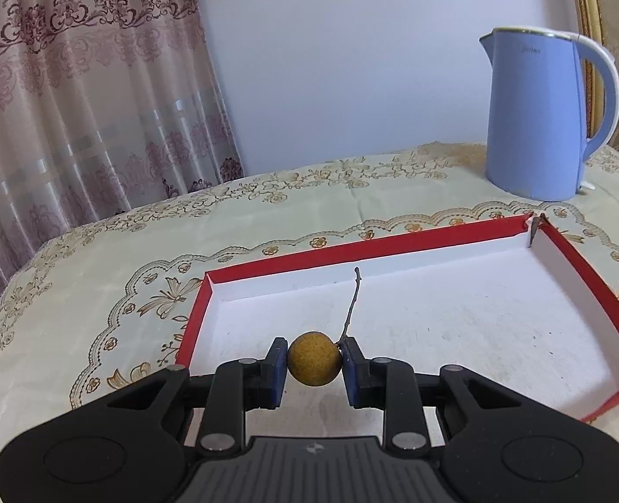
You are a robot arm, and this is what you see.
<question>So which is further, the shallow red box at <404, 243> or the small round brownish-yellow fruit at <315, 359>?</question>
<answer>shallow red box</answer>
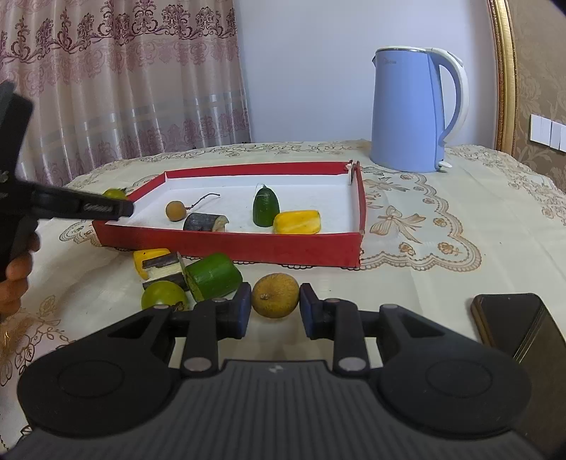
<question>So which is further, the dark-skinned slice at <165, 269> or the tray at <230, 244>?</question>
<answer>tray</answer>
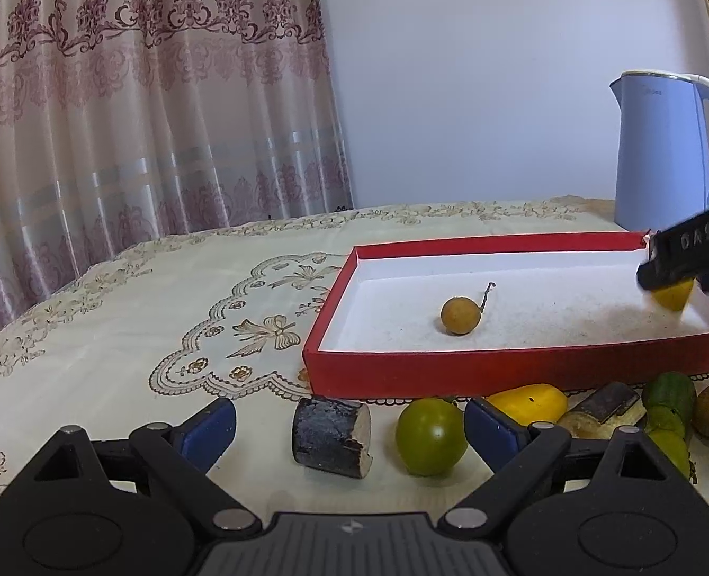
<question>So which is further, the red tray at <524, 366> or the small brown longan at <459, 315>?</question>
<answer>small brown longan</answer>
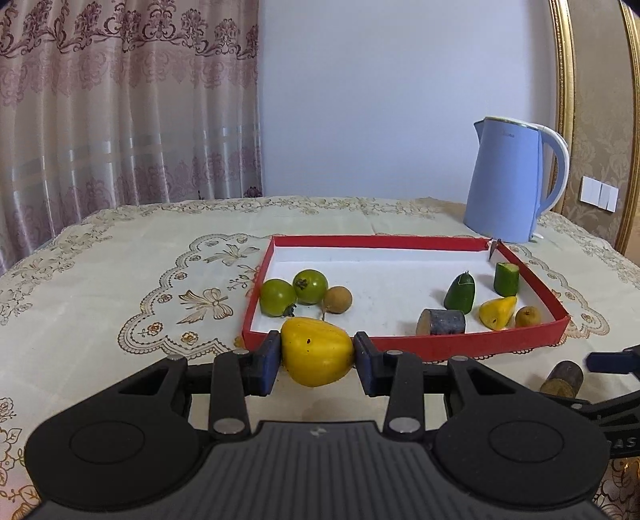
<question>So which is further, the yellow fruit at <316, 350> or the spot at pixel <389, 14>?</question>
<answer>spot at pixel <389, 14></answer>
